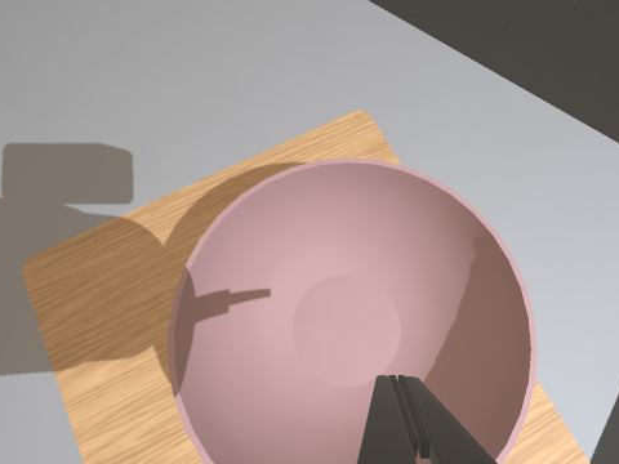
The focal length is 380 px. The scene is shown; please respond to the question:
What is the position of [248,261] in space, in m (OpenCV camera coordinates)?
(-0.037, 0.018, 0.234)

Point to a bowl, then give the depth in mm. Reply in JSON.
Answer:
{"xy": [346, 316], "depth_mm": 250}

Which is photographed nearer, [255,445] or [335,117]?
[255,445]

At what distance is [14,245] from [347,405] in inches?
9.83

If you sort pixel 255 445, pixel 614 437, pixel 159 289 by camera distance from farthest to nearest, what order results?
1. pixel 614 437
2. pixel 159 289
3. pixel 255 445

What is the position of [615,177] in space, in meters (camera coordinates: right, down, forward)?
(0.237, -0.042, 0.276)

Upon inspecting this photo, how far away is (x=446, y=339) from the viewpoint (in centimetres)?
23.0

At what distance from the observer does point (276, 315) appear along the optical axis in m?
0.25

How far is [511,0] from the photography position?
112.4cm

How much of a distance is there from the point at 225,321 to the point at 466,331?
0.471 feet

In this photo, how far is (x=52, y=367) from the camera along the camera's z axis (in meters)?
0.25

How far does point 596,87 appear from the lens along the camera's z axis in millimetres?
1031

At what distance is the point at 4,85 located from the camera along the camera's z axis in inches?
12.31

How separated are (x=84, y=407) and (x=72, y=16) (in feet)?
1.01

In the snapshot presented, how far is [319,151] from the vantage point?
289 mm

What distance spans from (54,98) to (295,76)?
7.38 inches

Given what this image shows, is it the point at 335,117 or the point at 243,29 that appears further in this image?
the point at 243,29

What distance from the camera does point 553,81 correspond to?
3.410 ft
